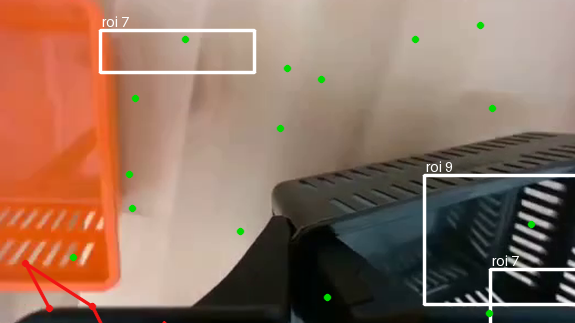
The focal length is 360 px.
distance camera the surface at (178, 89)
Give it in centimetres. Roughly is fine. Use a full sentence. Looking through the camera, the surface at (178, 89) is about 17 centimeters away.
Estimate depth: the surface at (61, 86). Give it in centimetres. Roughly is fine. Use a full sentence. Relative to the camera, the surface at (61, 86) sits at a depth of 16 centimeters.
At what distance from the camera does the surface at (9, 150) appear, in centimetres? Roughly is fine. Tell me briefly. The surface at (9, 150) is at a depth of 17 centimeters.
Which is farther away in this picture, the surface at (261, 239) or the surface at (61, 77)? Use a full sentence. Comparing how far the surface at (261, 239) and the surface at (61, 77) are from the camera, the farther is the surface at (61, 77).
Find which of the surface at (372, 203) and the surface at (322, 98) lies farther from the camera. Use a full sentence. In this photo, of the surface at (372, 203) and the surface at (322, 98), the more distant one is the surface at (322, 98).
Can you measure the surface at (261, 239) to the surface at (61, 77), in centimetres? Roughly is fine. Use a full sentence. Measured in 3D, the distance from the surface at (261, 239) to the surface at (61, 77) is 13 centimeters.
